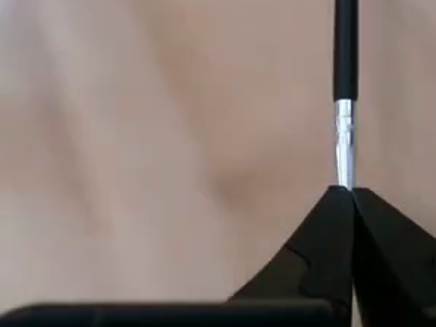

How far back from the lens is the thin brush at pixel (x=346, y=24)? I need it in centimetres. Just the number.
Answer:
13.4
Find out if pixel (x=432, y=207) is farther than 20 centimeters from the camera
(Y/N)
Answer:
N
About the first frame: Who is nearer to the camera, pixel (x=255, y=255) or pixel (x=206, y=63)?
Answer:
pixel (x=255, y=255)
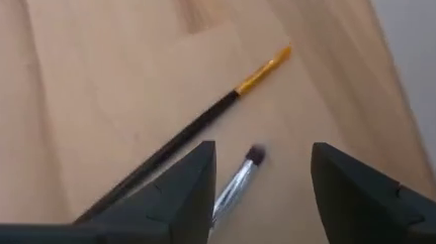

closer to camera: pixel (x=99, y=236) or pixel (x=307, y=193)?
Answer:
pixel (x=99, y=236)
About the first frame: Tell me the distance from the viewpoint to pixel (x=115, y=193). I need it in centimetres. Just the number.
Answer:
17.9
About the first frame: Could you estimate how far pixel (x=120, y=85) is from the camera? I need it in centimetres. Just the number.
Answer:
18.8
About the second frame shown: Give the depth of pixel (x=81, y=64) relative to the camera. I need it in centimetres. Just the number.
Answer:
15.7
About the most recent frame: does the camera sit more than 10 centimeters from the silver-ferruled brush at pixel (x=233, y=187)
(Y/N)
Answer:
Y
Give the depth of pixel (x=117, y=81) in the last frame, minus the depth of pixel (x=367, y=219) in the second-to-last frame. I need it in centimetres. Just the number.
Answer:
6.8
